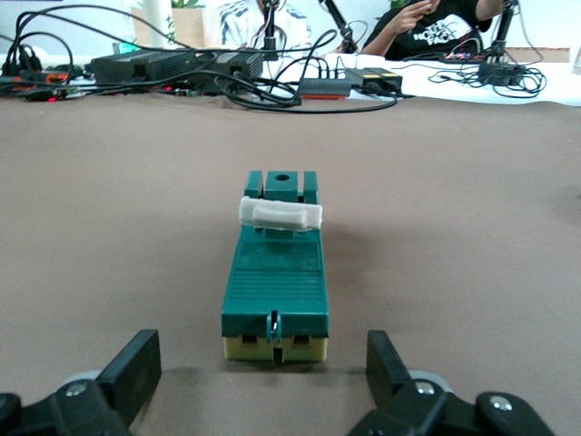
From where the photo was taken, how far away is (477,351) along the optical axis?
0.16m

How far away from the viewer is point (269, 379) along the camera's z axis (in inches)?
5.77

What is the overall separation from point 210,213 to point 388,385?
0.618ft

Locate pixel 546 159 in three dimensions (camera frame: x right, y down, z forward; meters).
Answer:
(0.268, -0.066, 0.368)

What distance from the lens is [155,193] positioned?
29.6 cm

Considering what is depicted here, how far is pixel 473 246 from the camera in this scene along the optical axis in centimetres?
23.1

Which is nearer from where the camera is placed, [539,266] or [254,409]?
[254,409]

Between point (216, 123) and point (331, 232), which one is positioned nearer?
point (331, 232)

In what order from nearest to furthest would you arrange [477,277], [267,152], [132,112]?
[477,277], [267,152], [132,112]

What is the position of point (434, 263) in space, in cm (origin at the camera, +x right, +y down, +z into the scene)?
(8.7, 2.6, 21.5)

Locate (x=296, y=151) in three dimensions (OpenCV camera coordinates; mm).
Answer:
(4, -77, 384)

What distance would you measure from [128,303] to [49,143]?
0.32 metres

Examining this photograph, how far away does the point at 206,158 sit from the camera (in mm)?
366

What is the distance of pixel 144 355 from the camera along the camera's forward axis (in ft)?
0.44

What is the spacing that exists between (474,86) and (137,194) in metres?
0.74

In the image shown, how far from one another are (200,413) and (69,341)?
7.7cm

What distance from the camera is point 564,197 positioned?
0.29m

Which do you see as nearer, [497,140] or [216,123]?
[497,140]

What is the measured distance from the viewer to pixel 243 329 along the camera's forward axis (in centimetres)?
14.3

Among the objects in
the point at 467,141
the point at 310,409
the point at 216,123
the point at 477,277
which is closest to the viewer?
the point at 310,409

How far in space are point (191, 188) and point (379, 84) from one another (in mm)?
521

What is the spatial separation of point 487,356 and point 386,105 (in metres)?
0.47

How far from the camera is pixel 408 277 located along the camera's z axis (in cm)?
20.4
